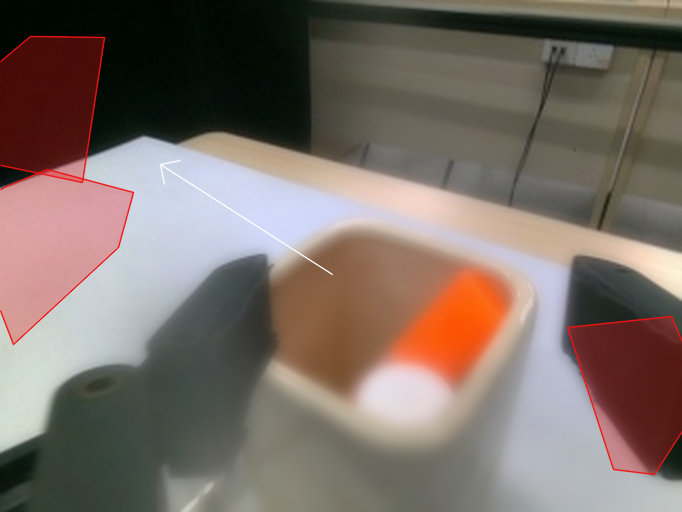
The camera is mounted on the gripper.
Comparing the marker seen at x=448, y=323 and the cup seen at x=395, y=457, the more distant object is the marker.
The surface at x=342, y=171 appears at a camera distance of 52.4 cm.
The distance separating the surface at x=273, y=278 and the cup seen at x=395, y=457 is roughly 7.5 cm.
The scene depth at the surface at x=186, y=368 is 6.8 cm.
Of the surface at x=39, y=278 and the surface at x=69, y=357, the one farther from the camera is the surface at x=39, y=278.
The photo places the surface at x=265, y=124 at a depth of 120.0 cm.
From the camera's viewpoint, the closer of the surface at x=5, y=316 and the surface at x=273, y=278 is the surface at x=273, y=278.
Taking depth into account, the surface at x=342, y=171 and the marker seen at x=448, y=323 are 39.7 cm apart.
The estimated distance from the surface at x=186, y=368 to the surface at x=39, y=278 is 33.7 cm.
